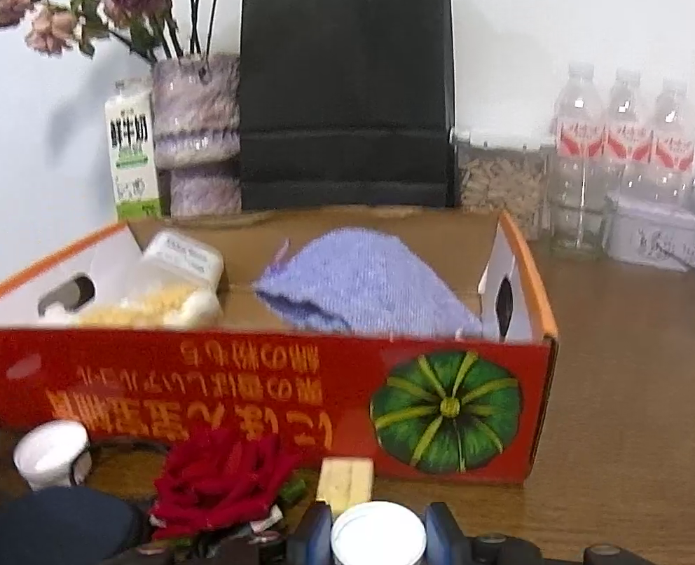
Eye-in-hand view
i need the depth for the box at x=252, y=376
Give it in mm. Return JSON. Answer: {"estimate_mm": 210}
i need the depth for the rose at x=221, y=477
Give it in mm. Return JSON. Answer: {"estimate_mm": 180}
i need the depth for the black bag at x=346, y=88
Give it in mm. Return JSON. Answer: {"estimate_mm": 598}
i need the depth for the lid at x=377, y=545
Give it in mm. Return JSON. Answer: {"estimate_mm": 119}
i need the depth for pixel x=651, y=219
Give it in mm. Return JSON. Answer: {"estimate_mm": 520}
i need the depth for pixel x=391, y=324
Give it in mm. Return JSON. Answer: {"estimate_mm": 270}
